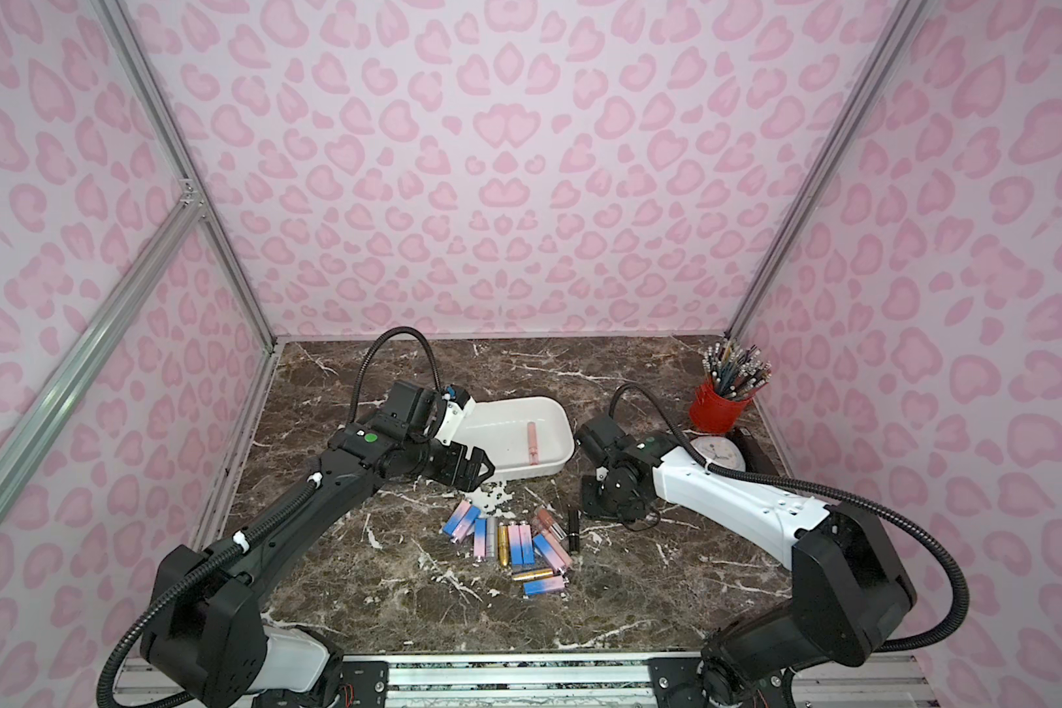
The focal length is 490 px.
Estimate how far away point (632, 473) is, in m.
0.63
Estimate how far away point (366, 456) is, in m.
0.57
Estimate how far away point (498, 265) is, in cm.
112.1
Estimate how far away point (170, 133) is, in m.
0.86
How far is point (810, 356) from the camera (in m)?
1.02
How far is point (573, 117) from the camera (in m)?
0.89
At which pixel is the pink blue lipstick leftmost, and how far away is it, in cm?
(464, 514), 92.0 cm
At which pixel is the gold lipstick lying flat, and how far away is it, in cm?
(522, 576), 85.5 cm
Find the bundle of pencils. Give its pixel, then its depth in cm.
(740, 369), 92.4 cm
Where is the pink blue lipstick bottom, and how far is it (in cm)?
(552, 584), 83.8 cm
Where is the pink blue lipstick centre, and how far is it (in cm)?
(520, 540), 88.6 cm
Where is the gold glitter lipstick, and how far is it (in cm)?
(503, 528), 90.9 cm
